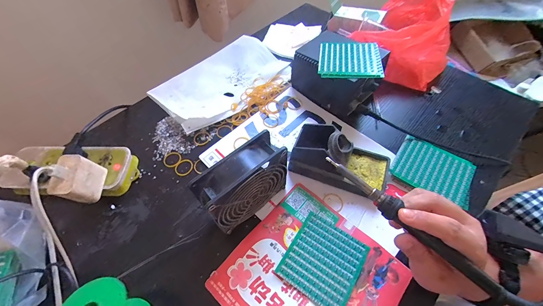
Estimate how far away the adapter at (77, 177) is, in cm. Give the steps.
Endpoints: (51, 178), (102, 192)
Actual size: about 7.5 cm
Size in the image = sqrt((102 - 51)^2 + (192 - 178)^2) = 53 px
Focal length: about 240 px
Depth = focal length * actual size / size in the image = 240 * 7.5 / 53 = 34.0 cm
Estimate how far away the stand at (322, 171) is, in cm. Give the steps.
Endpoints: (295, 142), (388, 175)
Actual size: about 15.3 cm
Size in the image = sqrt((388 - 295)^2 + (175 - 142)^2) = 99 px
Depth = focal length * actual size / size in the image = 240 * 15.3 / 99 = 37.1 cm
